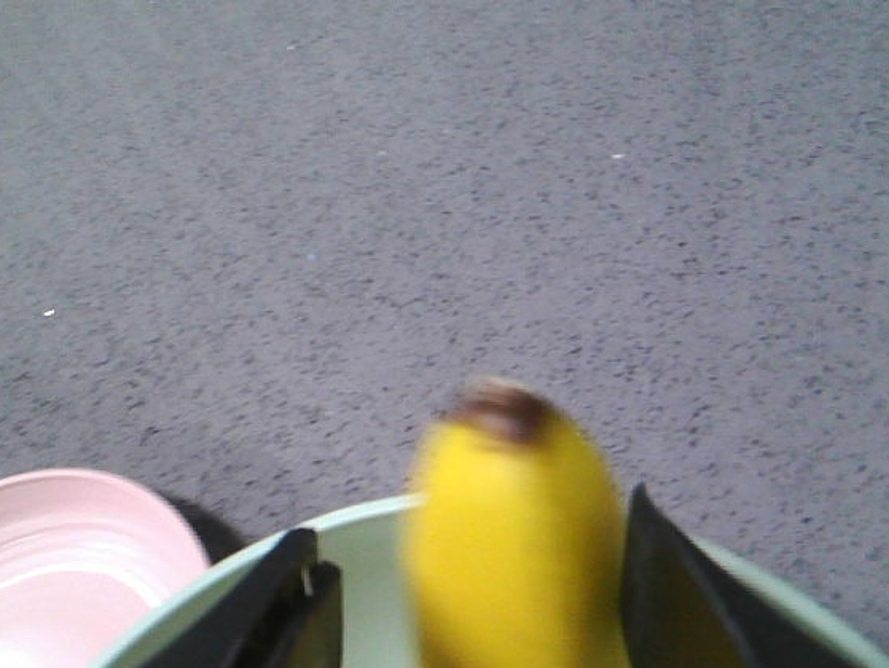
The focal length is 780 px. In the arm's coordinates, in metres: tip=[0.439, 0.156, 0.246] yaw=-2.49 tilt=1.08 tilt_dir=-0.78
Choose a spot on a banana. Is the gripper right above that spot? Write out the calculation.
Banana: at (513, 546)
Spot straight below the gripper: (480, 579)
Offset right in the image ≈ 0.007 m
Offset up in the image ≈ 0.001 m
Image right, in the arm's axes = (cos(yaw), sin(yaw)) = (cos(-2.49), sin(-2.49)) = (-0.795, -0.606)
Image up, in the arm's axes = (-sin(yaw), cos(yaw)) = (0.606, -0.795)
Move = offset right × image right + offset up × image up = 0.007 × (-0.795, -0.606) + 0.001 × (0.606, -0.795) = (-0.005, -0.005) m
Target = tip + move = (0.439, 0.156) + (-0.005, -0.005) = (0.434, 0.151) m
Distance to move = √((-0.005)² + (-0.005)²) = 0.007 m
Lined up (within 0.02 m)? 0.007 < 0.02, so yes
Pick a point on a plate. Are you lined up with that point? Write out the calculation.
Plate: at (67, 550)
Spot straight below the gripper: (480, 579)
Offset right in the image ≈ -0.192 m
Offset up in the image ≈ 0.091 m
Image right, in the arm's axes = (cos(yaw), sin(yaw)) = (cos(-2.49), sin(-2.49)) = (-0.795, -0.606)
Image up, in the arm's axes = (-sin(yaw), cos(yaw)) = (0.606, -0.795)
Move = offset right × image right + offset up × image up = -0.192 × (-0.795, -0.606) + 0.091 × (0.606, -0.795) = (0.208, 0.044) m
Target = tip + move = (0.439, 0.156) + (0.208, 0.044) = (0.647, 0.200) m
Distance to move = √(0.208² + 0.044²) = 0.213 m
Lined up (within 0.02 m)? 0.213 ≥ 0.02, so no
